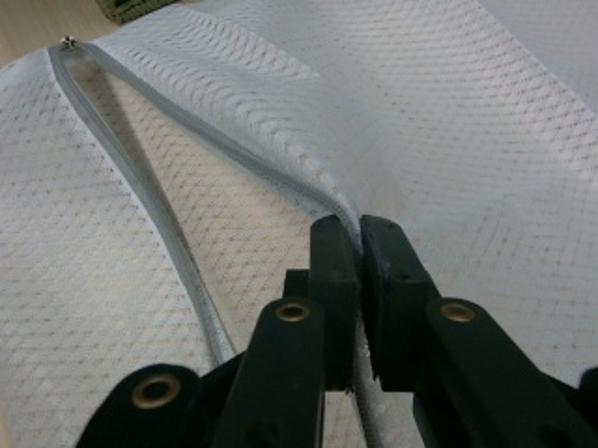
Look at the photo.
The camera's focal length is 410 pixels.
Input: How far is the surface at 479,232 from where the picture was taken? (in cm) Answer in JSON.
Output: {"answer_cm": 19.0}
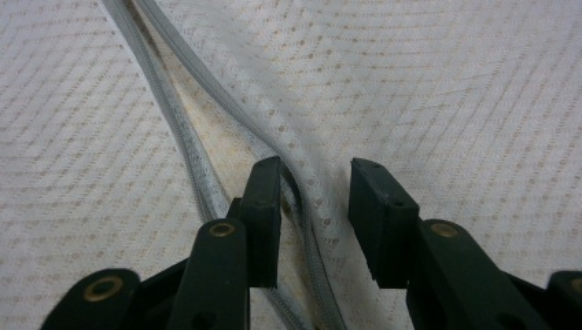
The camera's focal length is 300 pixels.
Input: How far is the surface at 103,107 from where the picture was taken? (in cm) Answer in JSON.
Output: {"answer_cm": 11.1}
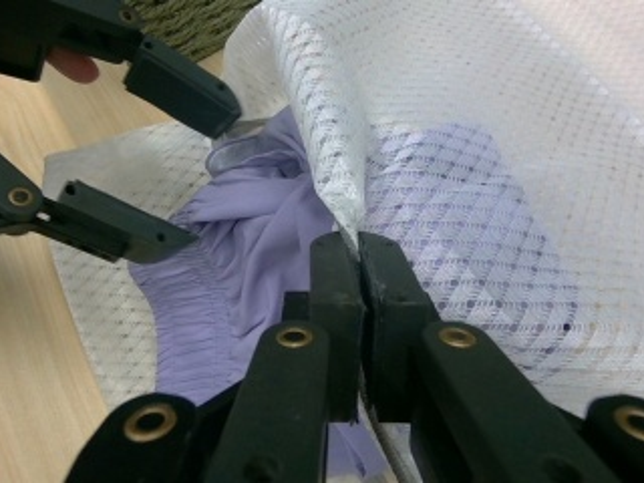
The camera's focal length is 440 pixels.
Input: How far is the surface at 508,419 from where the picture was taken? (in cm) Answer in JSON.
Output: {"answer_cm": 5.3}
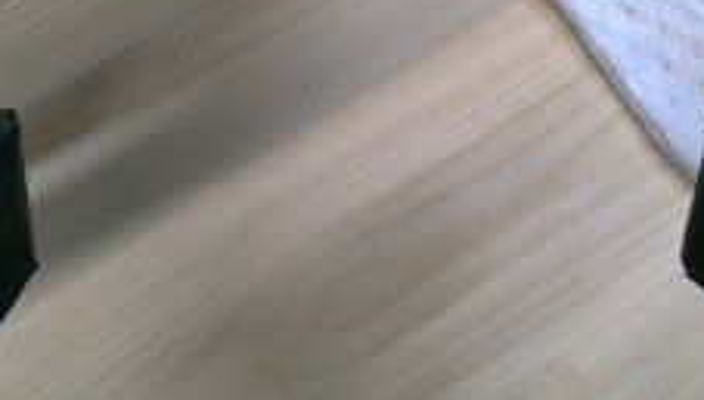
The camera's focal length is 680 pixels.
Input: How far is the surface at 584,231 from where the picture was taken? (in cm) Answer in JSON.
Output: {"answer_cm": 14.9}
